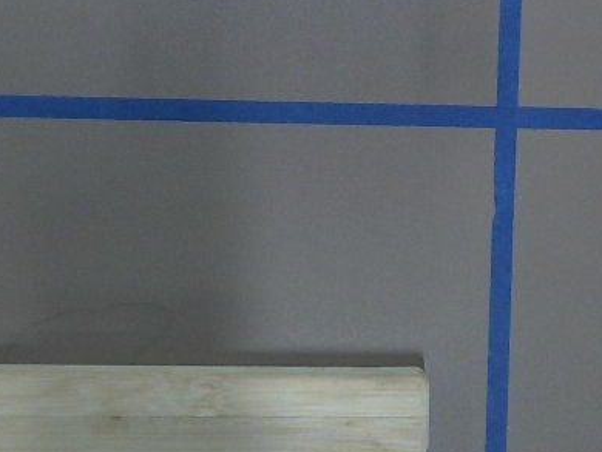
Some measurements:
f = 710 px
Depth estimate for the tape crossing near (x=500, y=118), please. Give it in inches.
Somewhere near 12.8 in.
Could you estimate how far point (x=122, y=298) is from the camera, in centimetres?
About 33.3 cm from the camera.
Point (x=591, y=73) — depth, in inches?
Roughly 12.8 in.
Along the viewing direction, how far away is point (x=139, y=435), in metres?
Estimated at 0.320 m.
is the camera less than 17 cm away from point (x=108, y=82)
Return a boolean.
False
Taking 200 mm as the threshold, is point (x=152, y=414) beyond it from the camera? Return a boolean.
True
